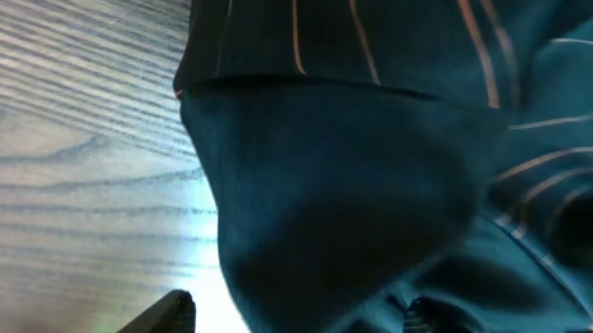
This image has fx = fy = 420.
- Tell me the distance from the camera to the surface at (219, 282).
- Approximately 16.6 cm
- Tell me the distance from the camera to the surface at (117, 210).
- Approximately 14.5 cm
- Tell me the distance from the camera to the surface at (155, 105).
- Approximately 12.1 cm
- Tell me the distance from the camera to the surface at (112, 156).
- Approximately 13.2 cm
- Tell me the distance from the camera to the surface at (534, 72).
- Approximately 11.2 cm
